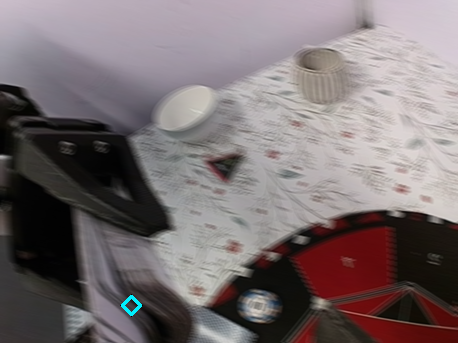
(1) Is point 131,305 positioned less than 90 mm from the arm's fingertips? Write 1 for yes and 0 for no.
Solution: 1
